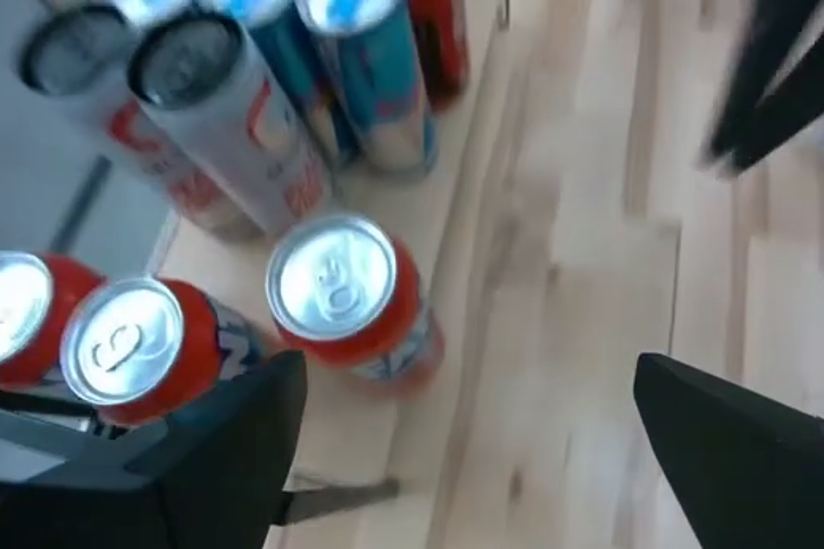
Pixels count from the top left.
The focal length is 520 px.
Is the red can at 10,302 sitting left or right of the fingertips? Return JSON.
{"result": "left"}

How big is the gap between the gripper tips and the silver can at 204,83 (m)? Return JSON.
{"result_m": 0.178}

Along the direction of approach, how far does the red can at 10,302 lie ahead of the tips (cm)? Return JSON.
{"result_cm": 11.1}

